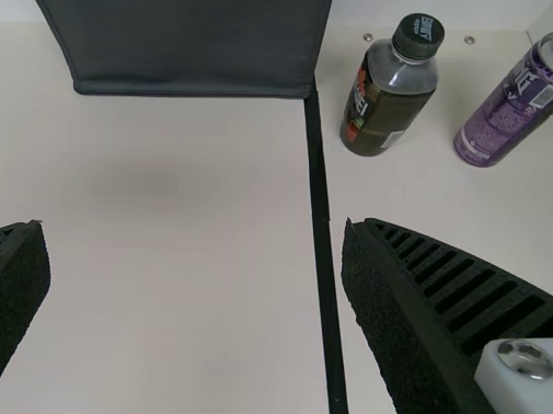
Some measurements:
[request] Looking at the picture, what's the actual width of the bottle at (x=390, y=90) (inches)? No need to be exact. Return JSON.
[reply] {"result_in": 3}
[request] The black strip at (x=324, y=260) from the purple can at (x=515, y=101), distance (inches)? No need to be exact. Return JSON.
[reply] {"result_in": 10}
